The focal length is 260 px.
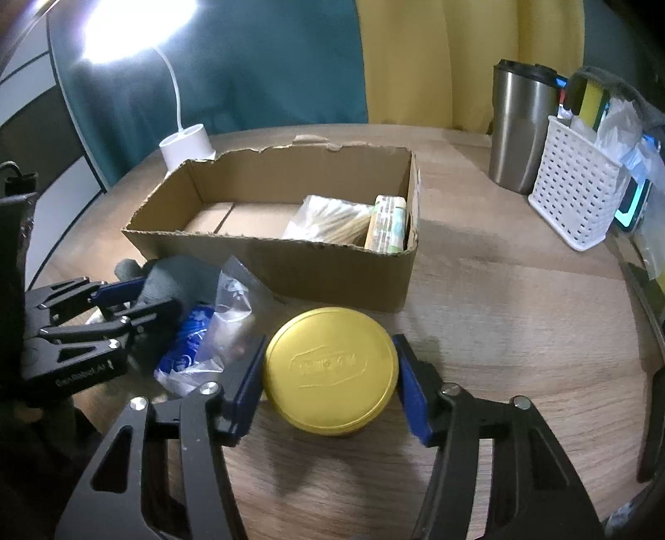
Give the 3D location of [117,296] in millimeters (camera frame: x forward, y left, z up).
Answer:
(155, 172, -20)

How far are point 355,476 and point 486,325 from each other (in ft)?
0.442

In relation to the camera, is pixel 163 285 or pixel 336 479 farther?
pixel 163 285

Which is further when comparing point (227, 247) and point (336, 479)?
point (227, 247)

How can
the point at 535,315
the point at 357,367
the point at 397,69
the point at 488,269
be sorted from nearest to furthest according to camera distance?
1. the point at 357,367
2. the point at 535,315
3. the point at 488,269
4. the point at 397,69

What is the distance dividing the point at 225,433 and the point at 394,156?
222 millimetres

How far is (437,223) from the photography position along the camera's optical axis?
0.765 ft

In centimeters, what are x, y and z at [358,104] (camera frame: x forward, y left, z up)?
(41.6, -5.8, 32.3)

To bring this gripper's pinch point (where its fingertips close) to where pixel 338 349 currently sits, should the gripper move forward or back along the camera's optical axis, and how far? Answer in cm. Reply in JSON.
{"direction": "back", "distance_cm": 2.6}

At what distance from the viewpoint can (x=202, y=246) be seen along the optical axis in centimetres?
16.4

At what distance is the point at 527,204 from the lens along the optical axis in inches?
9.34

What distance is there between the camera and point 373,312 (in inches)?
7.07

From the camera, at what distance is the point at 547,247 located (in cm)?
19.2

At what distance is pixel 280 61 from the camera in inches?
13.97

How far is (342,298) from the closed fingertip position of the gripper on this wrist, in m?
0.051

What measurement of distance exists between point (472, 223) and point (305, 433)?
0.237 meters

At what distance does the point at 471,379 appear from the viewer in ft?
0.451

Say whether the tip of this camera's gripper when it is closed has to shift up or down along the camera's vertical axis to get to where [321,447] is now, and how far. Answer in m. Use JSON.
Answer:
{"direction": "down", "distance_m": 0.067}

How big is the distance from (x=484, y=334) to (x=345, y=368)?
119 mm

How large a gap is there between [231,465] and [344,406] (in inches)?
4.05

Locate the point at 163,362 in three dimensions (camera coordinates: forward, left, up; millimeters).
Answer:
(154, 123, -68)

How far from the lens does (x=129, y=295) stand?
166 mm

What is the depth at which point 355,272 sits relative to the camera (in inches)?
5.73

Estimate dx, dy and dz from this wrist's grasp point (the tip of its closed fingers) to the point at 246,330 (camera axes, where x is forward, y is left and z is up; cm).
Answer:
(0.5, 4.7, 0.4)

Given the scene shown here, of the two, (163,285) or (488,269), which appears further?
(488,269)

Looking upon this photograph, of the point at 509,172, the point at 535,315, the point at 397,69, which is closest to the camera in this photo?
the point at 535,315

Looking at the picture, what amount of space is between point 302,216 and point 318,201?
0.74 inches
